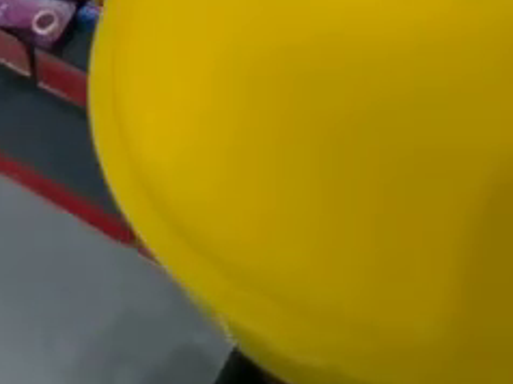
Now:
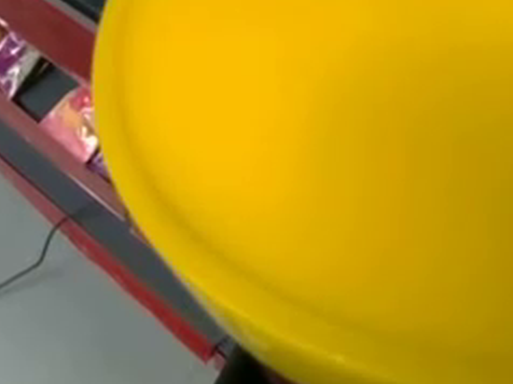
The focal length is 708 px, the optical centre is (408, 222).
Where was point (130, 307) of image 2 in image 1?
[32, 205]
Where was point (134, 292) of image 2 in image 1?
[35, 188]
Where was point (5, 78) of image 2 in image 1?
out of view
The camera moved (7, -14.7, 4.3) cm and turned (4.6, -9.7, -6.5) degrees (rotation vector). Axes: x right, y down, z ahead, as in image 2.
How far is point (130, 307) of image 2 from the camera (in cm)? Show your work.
Match in image 1: (32, 205)
Lens distortion: small
Corrected for the turn = (32, 205) rotated by (-4.6, 9.7, 6.5) degrees = (175, 228)
Shift in y = 228 − 307 = -79 px
Pixels from centre = 228 − 222 = 6 px
Depth = (focal length × move down − pixels from centre × move ahead) / shift = (708 × (-14.7) − 6 × 4.3) / (-79) = (-10407.6 − 25.8) / (-79) = -10433.4 / (-79) = 132.1 cm
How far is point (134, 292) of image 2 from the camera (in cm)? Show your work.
Match in image 1: (35, 188)
Lens distortion: small
Corrected for the turn = (35, 188) rotated by (-4.6, 9.7, 6.5) degrees = (180, 213)
Shift in y = 213 − 292 = -79 px
Pixels from centre = 213 − 222 = -9 px
Depth = (focal length × move down − pixels from centre × move ahead) / shift = (708 × (-14.7) − (-9) × 4.3) / (-79) = (-10407.6 − (-38.7)) / (-79) = -10368.9 / (-79) = 131.3 cm
